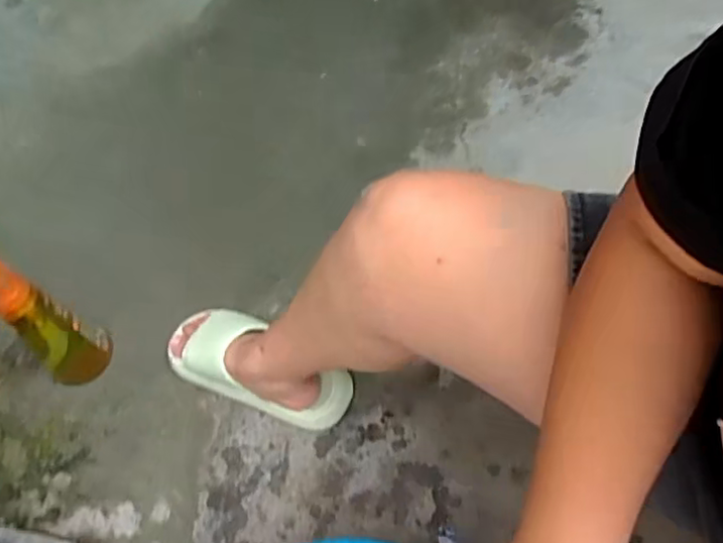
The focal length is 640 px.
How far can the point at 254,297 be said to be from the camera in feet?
3.04

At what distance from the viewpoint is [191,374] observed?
0.87 m

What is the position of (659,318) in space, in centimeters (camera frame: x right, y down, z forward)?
(15.0, 2.4, 31.8)

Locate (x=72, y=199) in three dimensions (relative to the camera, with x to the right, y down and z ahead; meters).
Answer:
(-0.500, -0.125, 1.109)

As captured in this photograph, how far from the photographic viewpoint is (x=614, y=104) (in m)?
1.00

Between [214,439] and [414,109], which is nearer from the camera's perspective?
[214,439]

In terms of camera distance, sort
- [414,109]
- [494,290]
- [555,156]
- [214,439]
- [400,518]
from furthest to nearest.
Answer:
1. [414,109]
2. [555,156]
3. [214,439]
4. [400,518]
5. [494,290]

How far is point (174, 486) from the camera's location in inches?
32.84

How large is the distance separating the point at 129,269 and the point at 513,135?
26.02 inches

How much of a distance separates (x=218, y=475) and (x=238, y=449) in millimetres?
40

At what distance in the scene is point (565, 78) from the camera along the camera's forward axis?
41.86 inches

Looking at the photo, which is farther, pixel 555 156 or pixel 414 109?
pixel 414 109

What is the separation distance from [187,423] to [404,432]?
300 mm

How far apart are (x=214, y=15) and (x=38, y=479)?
3.004 feet

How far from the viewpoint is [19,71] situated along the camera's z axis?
1.26 metres

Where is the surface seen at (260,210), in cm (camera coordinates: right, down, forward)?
(-16.8, -10.2, 106.4)

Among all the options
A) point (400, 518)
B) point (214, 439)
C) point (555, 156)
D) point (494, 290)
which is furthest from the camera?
point (555, 156)

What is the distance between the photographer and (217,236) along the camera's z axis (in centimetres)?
106.5

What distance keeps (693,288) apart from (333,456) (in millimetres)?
570

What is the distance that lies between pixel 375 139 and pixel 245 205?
0.25m

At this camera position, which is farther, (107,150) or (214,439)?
(107,150)

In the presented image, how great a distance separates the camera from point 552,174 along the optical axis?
3.175 feet

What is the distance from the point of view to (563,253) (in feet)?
1.42
